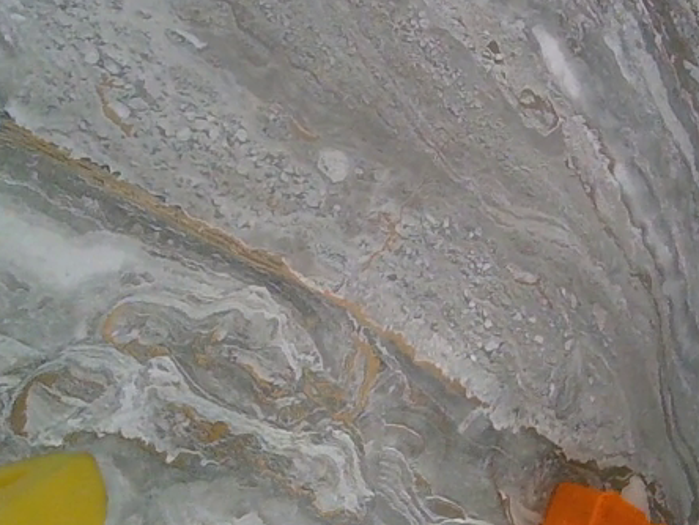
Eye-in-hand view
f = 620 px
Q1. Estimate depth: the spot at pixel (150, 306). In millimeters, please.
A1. 163

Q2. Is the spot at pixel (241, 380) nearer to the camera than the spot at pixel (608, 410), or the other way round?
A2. spot at pixel (241, 380)

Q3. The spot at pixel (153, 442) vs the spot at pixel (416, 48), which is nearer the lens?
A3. spot at pixel (153, 442)

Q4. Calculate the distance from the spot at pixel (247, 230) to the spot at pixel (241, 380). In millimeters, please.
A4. 41

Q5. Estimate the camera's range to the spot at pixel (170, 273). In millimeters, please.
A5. 166

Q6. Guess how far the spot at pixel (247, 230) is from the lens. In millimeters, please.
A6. 177

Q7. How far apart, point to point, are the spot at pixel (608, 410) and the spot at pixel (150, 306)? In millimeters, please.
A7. 177

